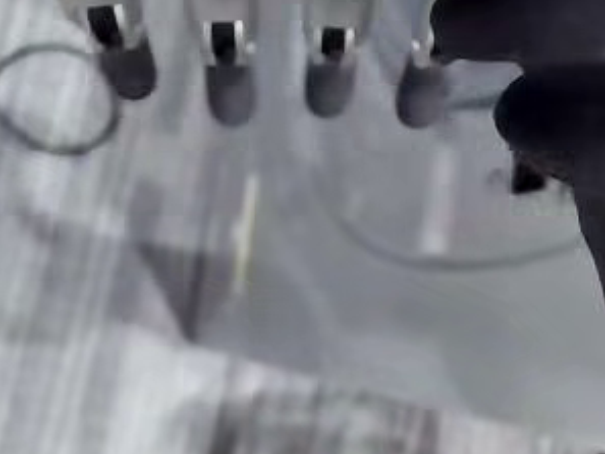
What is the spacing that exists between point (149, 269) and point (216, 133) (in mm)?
153

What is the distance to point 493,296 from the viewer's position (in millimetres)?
217

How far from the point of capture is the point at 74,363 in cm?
53.5

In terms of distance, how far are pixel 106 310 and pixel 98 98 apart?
19.9 centimetres

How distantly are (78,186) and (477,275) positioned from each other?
43.3cm

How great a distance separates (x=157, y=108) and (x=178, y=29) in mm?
84

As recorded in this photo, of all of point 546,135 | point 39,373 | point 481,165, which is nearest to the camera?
point 546,135

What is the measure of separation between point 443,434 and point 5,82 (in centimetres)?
56.5

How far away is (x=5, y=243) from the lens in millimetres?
528

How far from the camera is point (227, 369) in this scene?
0.589 meters

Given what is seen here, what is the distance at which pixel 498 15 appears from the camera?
58 millimetres

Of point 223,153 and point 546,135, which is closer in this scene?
point 546,135

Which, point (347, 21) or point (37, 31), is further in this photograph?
point (37, 31)

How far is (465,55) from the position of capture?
6.6 centimetres

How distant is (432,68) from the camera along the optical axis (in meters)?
0.154

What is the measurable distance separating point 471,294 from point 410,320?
1.56 inches

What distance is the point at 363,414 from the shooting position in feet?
2.091

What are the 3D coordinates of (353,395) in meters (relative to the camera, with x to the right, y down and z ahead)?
(0.052, 0.176, 0.635)

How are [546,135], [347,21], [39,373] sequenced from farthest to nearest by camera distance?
1. [39,373]
2. [347,21]
3. [546,135]

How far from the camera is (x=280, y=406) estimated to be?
1.983 feet

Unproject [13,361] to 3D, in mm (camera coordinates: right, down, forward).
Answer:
(-252, 117, 517)

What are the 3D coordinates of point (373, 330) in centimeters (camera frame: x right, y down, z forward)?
(3.3, 4.9, 28.6)

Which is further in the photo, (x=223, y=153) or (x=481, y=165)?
(x=223, y=153)
